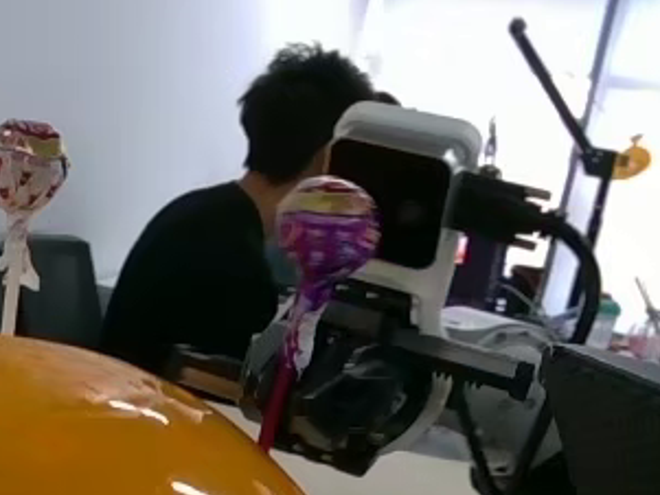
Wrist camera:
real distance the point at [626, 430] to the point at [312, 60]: 1.148 m
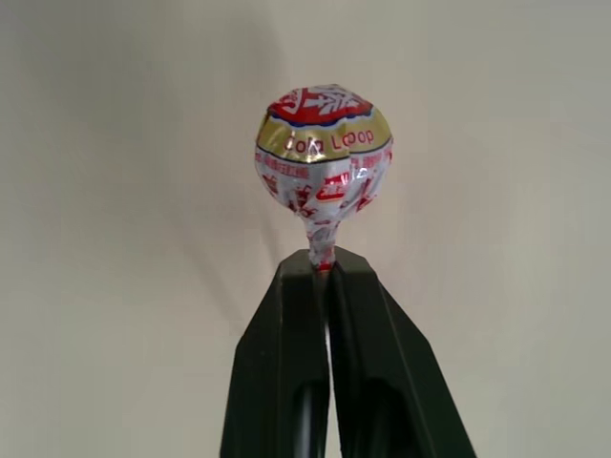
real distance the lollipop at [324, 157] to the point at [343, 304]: 0.029 m
